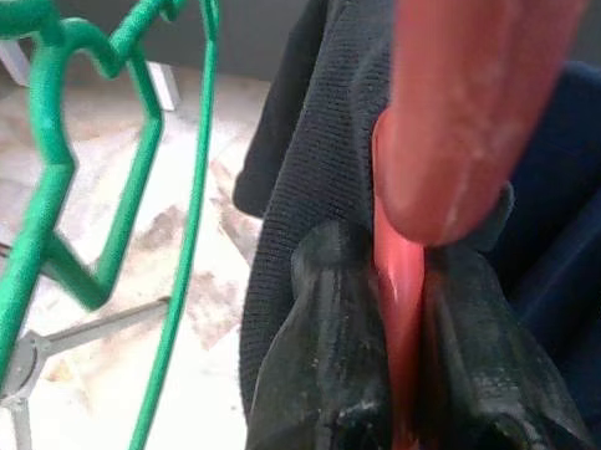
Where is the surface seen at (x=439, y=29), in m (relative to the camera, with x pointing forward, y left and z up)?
(0.052, -0.015, 0.021)

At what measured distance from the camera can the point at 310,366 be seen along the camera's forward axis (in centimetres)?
6.2

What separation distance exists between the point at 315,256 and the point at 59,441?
2.952ft

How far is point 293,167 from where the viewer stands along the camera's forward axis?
0.109 m

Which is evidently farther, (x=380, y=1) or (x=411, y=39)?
(x=380, y=1)

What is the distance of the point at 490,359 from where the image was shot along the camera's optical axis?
0.202ft

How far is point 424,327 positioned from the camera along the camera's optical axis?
73 millimetres

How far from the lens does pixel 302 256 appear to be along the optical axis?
83mm

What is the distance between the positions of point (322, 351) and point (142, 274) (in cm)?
97.4

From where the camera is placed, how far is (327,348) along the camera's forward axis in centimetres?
6.3

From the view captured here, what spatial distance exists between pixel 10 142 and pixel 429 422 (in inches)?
53.05

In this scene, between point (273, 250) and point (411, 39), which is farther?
point (273, 250)

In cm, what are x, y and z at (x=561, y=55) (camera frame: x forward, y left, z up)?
(5.6, -3.1, 2.0)

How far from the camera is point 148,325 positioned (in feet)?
3.048

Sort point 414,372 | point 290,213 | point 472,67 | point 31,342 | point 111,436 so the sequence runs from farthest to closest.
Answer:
point 111,436
point 31,342
point 290,213
point 414,372
point 472,67

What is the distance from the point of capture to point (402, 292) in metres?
0.074

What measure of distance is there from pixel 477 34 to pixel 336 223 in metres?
0.043

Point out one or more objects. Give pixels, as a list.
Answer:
- red hanger (477, 51)
